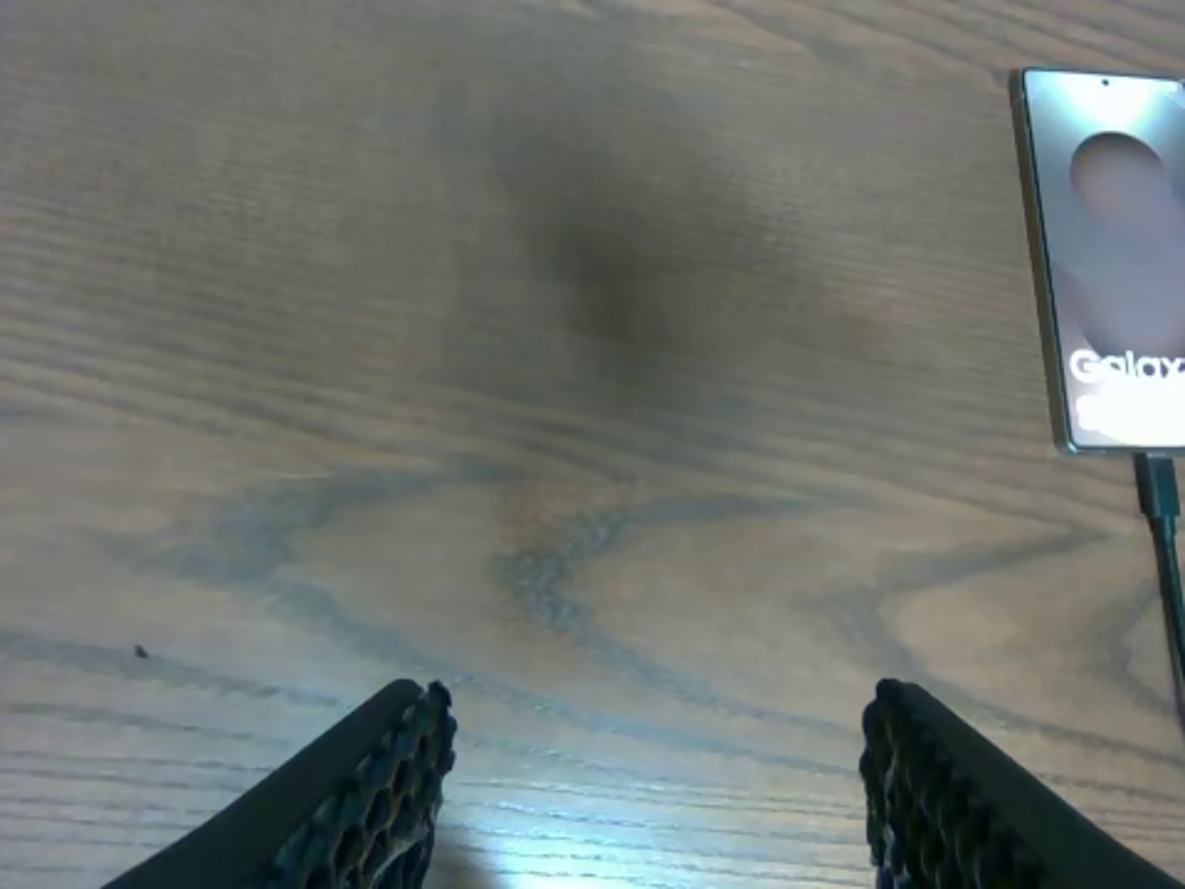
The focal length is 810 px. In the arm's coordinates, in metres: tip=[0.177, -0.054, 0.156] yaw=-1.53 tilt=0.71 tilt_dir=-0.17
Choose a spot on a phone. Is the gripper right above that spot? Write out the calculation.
Phone: pixel (1136, 337)
Going straight down, the gripper lands at: (560, 670)
Gap right in the image: about 0.213 m
Gap up in the image: about 0.124 m
Image right, in the arm's axes = (cos(yaw), sin(yaw)) = (cos(-1.53), sin(-1.53)) = (0.041, -0.999)
Image up, in the arm's axes = (-sin(yaw), cos(yaw)) = (0.999, 0.041)
Move = gap right * image right + gap up * image up = 0.213 * (0.041, -0.999) + 0.124 * (0.999, 0.041) = (0.133, -0.208) m
New position = tip + move = (0.177, -0.054) + (0.133, -0.208) = (0.310, -0.262) m
Distance to move = sqrt(0.133^2 + (-0.208)^2) = 0.247 m
Lined up (within 0.02 m)? 0.247 >= 0.02, so no
